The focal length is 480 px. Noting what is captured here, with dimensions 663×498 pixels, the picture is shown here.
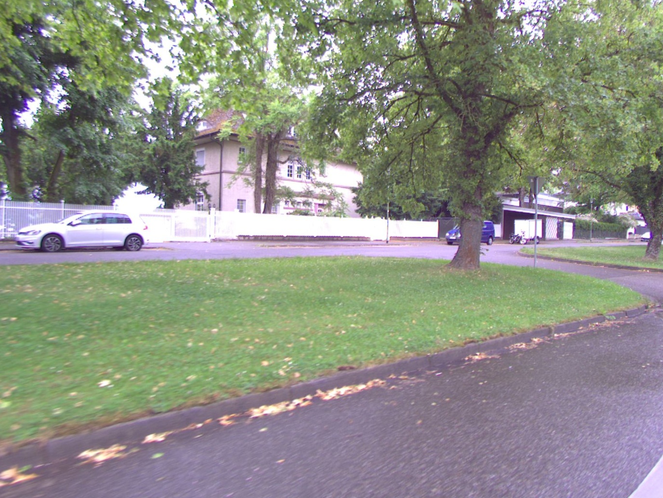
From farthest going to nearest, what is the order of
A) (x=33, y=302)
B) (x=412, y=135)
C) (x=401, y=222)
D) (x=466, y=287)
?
(x=401, y=222) → (x=412, y=135) → (x=466, y=287) → (x=33, y=302)

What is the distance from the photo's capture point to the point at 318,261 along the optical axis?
44.7 ft

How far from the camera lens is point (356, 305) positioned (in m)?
7.84

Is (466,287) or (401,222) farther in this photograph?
(401,222)

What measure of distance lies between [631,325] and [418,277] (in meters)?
4.35

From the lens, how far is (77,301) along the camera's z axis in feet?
22.7

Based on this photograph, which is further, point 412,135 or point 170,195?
point 170,195

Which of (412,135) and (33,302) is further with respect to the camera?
(412,135)

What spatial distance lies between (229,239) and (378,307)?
19150 millimetres

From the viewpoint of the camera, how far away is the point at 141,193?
34.0m

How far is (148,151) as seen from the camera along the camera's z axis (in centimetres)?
2750

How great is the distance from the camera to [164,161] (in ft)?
96.3

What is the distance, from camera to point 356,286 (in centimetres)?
946

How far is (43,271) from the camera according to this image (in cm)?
934

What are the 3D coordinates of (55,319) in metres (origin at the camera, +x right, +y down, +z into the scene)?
(-3.40, 0.84, 5.99)

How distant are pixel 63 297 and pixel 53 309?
2.11ft

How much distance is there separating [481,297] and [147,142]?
2665 centimetres

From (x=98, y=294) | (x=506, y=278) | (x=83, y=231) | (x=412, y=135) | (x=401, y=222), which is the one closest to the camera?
(x=98, y=294)

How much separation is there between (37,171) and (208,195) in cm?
1015

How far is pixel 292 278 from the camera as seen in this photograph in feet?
32.6

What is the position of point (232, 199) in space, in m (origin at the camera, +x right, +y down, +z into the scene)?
(-7.11, -3.42, 34.41)

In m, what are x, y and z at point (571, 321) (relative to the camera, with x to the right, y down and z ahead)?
(4.09, 1.19, 8.10)

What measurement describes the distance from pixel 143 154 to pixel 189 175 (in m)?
3.03
